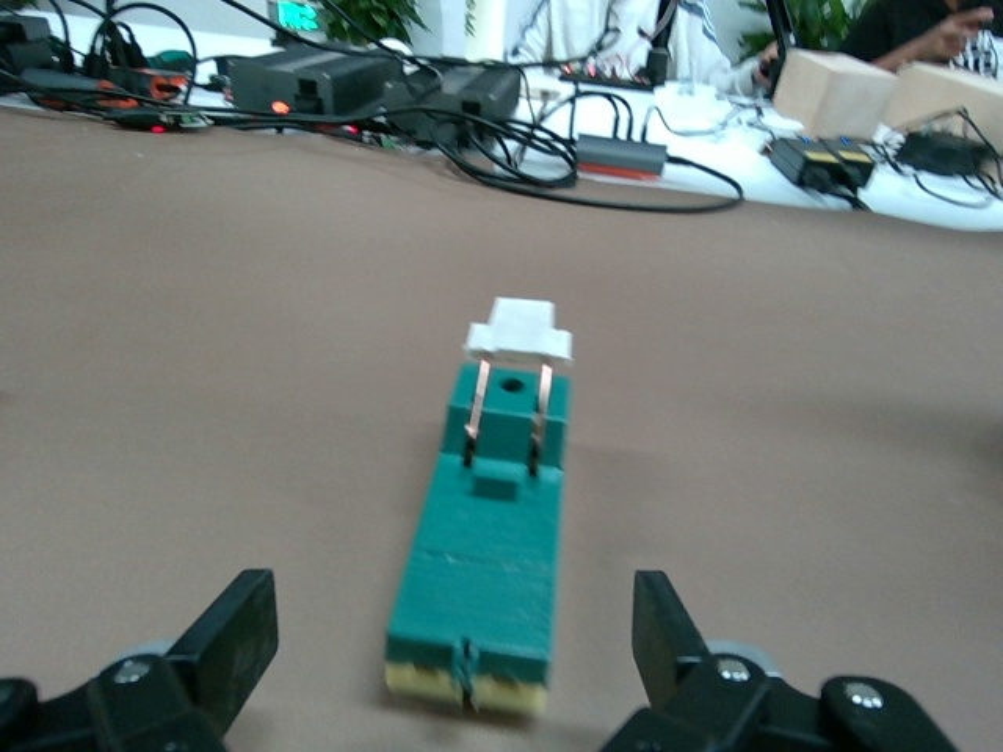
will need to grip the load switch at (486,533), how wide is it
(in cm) Looks like 4.2 cm.
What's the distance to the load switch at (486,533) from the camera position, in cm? Approximately 18.2 cm.
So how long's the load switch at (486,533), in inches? I make the load switch at (486,533) about 5.5 in.
